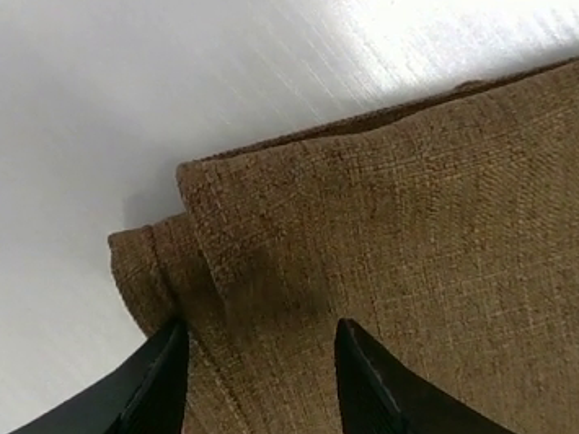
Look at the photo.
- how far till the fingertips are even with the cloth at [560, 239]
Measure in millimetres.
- 21 millimetres
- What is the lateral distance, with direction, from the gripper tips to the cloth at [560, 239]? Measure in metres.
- right: 0.073 metres
